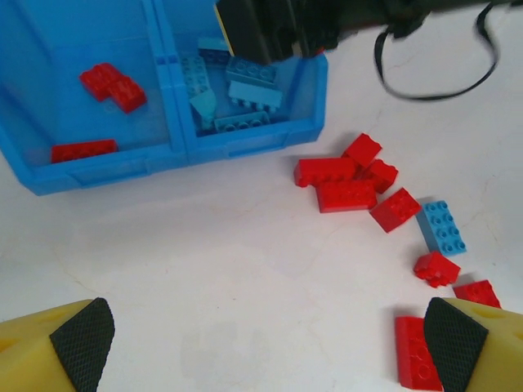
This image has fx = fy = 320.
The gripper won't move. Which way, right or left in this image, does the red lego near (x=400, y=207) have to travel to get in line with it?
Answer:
left
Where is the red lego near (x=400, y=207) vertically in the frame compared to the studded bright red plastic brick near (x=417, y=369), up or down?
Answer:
up
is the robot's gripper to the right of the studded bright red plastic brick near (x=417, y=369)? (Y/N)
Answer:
N.
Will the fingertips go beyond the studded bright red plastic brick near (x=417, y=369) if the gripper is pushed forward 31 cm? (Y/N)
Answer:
Y.
